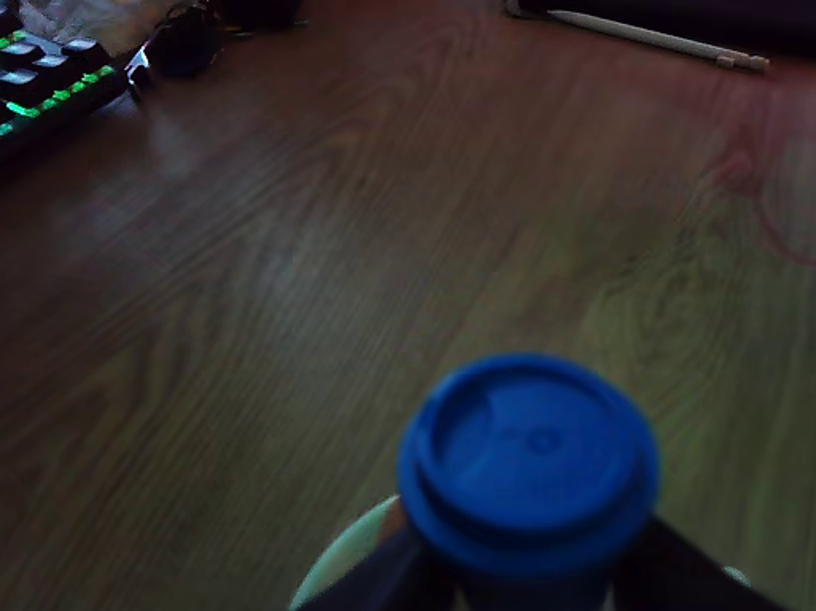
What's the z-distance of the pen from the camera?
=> 18.1 in
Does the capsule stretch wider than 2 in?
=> nope
